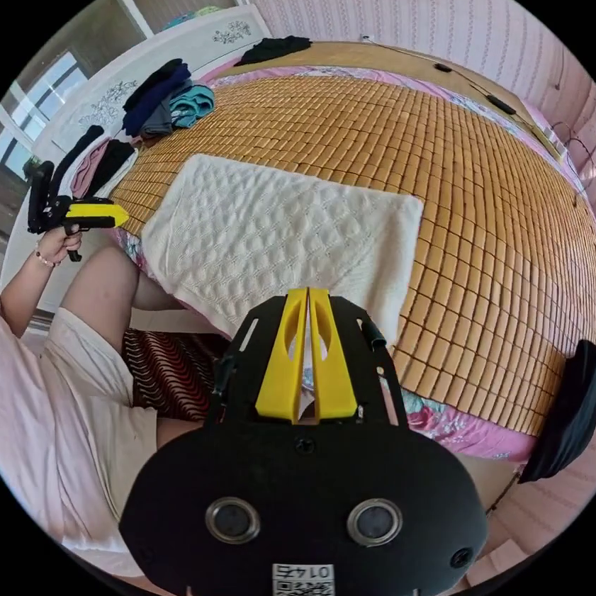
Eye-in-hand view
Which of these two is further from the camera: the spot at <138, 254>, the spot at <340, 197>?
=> The spot at <138, 254> is further away.
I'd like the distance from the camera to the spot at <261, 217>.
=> Its depth is about 13.2 inches.
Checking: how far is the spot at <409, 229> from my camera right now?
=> Maybe 10.1 inches.
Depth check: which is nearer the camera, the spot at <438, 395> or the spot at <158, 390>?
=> I'd say the spot at <438, 395>.
